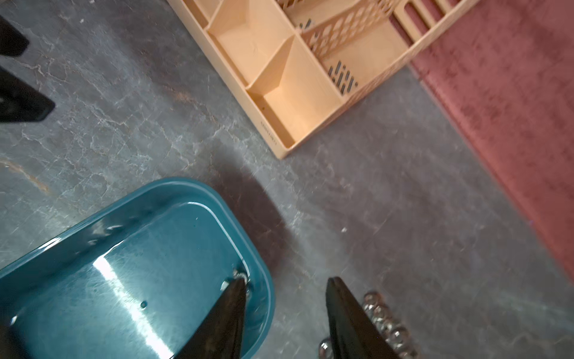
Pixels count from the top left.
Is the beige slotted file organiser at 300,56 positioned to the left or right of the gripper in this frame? Right, I think.
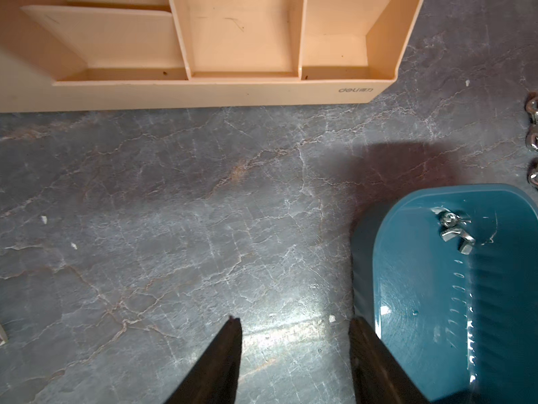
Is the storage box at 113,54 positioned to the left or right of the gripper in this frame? Left, I think.
